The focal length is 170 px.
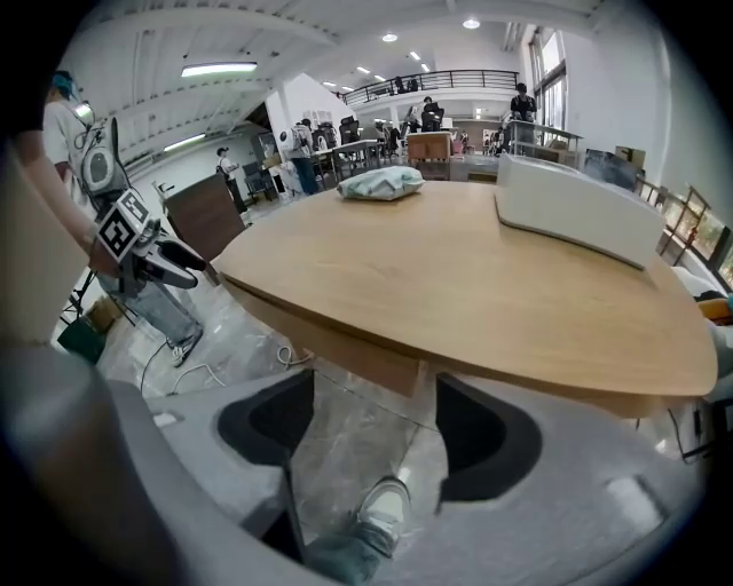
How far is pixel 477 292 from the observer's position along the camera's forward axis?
120 mm

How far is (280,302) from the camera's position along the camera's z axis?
0.16 metres

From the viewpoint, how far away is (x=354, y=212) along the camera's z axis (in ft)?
1.00

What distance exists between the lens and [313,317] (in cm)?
14.2

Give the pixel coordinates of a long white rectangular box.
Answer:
(573, 211)

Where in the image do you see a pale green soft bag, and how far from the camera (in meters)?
(381, 184), 0.307 meters

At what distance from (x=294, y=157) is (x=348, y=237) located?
12.077 feet

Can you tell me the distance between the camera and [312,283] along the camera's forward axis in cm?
16.1

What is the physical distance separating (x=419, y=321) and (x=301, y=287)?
0.11 m

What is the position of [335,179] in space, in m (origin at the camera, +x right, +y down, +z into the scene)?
(-0.824, -2.479, 3.572)

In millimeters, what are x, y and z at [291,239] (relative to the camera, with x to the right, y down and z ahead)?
(-127, -75, 258)

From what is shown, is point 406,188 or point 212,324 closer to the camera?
point 406,188

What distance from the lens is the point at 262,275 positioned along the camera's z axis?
0.19m

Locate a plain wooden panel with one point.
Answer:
(343,342)

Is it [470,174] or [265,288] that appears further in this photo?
[470,174]

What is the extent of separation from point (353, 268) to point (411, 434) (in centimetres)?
47.4

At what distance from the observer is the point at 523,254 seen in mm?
145

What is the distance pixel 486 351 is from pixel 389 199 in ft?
1.05

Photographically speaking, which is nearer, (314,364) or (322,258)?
(322,258)

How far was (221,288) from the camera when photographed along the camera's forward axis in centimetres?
111.3
